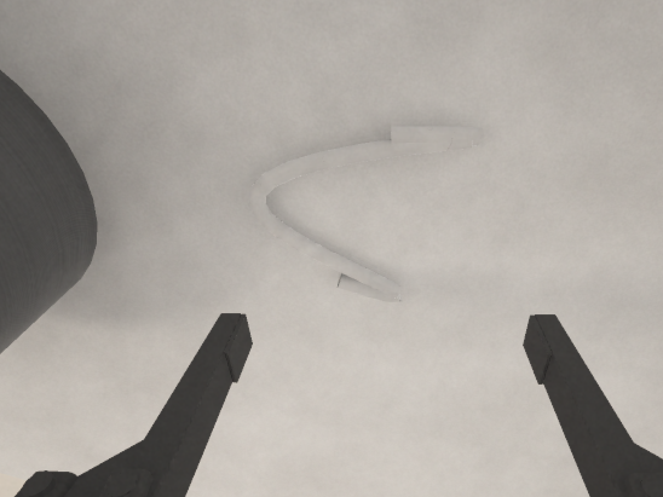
**Question:** Find the distance between point (339,409) and the camera. (Unit: centimetres) Spell it out.
**Answer:** Nineteen centimetres

**Question:** How far does point (284,380) lie from the point of view of this shot, in centimetres? Spell it out.
**Answer:** Eighteen centimetres

**Question:** What distance is point (397,463) from the camera at, in centimetres? Spell it out.
**Answer:** Twenty-one centimetres

**Question:** Camera-to-point (134,388) range, in centimetres? Spell it out.
**Answer:** Nineteen centimetres

